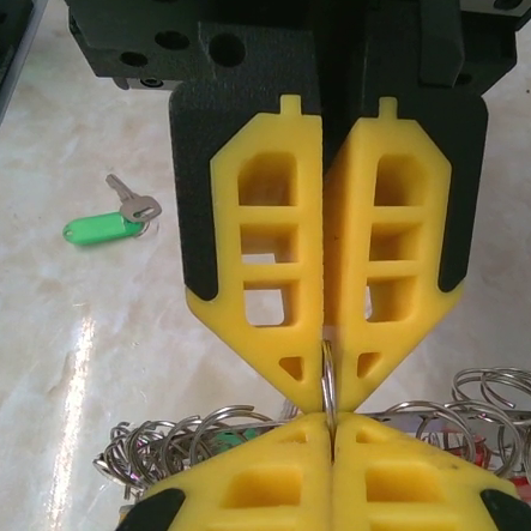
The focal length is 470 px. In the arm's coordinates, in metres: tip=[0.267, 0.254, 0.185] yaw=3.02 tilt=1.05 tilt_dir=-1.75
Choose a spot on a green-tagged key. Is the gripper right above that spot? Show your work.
Green-tagged key: pixel (109, 225)
Going straight down, the gripper lands at: (303, 525)
Offset right in the picture: about -0.134 m
Offset up in the picture: about 0.172 m
Picture right, in the arm's axes = (cos(yaw), sin(yaw)) = (cos(3.02), sin(3.02)) = (-0.993, 0.121)
Picture up, in the arm's axes = (-sin(yaw), cos(yaw)) = (-0.121, -0.993)
Move = offset right * picture right + offset up * picture up = -0.134 * (-0.993, 0.121) + 0.172 * (-0.121, -0.993) = (0.112, -0.187) m
New position = tip + move = (0.267, 0.254) + (0.112, -0.187) = (0.379, 0.067) m
Length of the move = sqrt(0.112^2 + (-0.187)^2) = 0.218 m
Lined up (within 0.02 m)? 0.218 >= 0.02, so no
